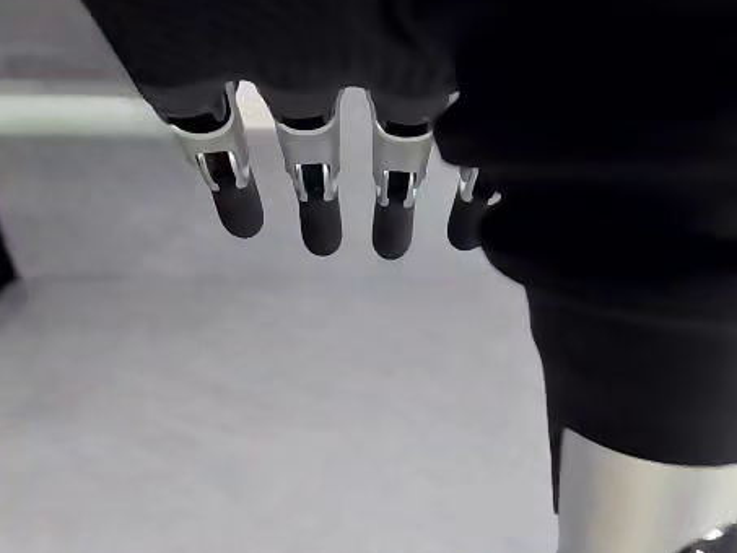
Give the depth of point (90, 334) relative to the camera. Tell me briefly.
The camera is 1082 mm from point (90, 334).

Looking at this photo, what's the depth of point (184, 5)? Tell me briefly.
Looks like 118 mm.

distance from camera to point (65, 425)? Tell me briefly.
Somewhere near 833 mm.

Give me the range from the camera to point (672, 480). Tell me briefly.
Its depth is about 131 mm.

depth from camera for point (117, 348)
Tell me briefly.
1034 mm, roughly.

